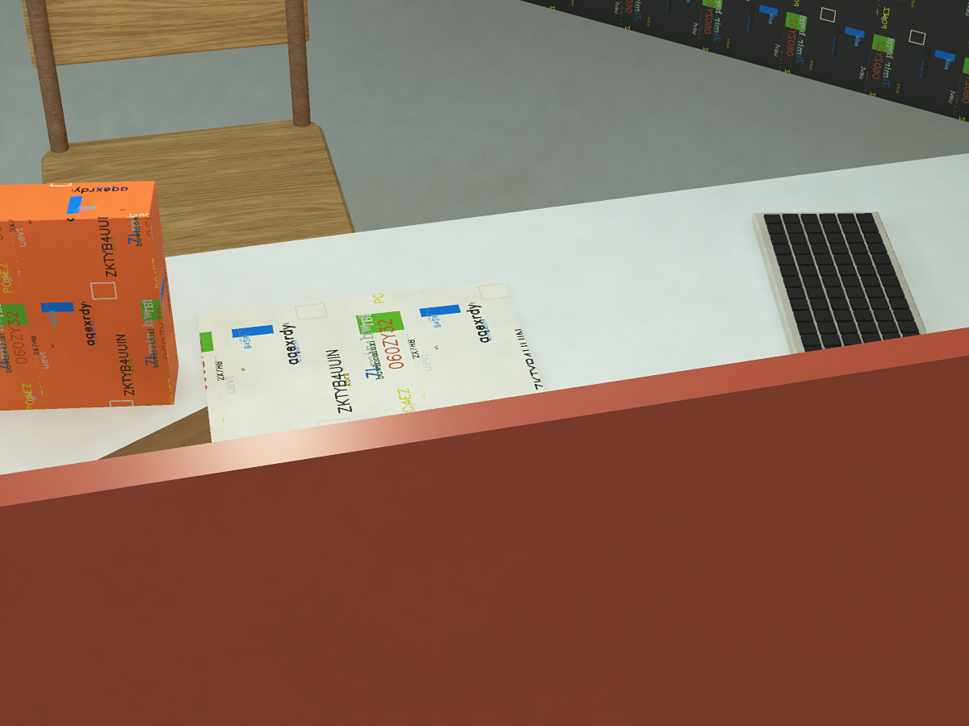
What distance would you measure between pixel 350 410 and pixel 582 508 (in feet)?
2.44

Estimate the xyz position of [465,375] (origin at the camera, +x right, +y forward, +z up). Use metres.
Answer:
(-0.017, 1.528, -0.011)

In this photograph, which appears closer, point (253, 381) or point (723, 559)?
point (723, 559)

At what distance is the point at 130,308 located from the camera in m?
1.43

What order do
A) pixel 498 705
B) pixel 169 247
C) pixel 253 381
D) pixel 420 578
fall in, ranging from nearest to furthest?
pixel 420 578
pixel 498 705
pixel 253 381
pixel 169 247

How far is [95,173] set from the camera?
257.1 cm

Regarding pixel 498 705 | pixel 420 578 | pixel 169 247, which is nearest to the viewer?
pixel 420 578

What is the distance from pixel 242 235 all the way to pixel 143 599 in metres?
1.74

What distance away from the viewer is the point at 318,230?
2.45 m

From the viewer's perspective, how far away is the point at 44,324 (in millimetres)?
1434

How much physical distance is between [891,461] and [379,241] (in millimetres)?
977

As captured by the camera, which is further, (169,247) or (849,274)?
(169,247)

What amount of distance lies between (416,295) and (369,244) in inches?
4.20

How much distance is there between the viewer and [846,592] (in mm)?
844

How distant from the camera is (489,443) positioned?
0.72 m

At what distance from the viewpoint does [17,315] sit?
4.680 feet

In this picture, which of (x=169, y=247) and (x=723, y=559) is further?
(x=169, y=247)

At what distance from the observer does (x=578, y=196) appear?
340.7 centimetres

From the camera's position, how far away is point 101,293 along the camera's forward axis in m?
1.42

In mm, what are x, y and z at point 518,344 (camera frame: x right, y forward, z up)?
(32, 1566, 17)

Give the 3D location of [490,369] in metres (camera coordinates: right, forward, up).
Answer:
(0.006, 1.536, -0.006)

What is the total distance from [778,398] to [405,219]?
261.2cm

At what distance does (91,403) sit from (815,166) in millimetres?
2312
